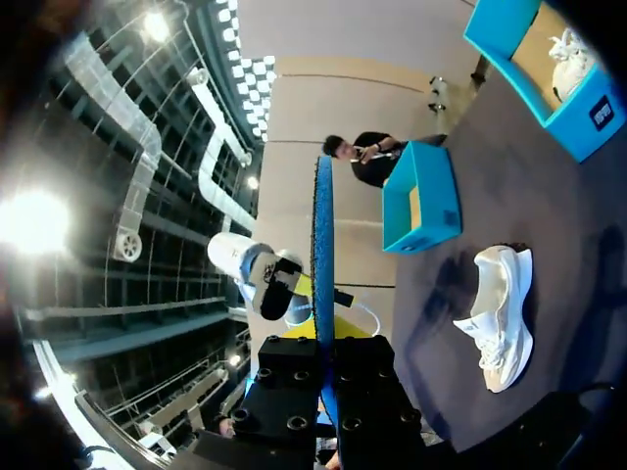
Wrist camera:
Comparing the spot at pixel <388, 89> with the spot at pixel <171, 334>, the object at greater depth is the spot at pixel <171, 334>.
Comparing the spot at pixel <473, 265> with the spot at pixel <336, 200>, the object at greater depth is the spot at pixel <336, 200>.
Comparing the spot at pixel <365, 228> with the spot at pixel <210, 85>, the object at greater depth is the spot at pixel <210, 85>.
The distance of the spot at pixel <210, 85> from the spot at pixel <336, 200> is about 5.3m.
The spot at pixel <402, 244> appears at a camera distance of 0.7m.
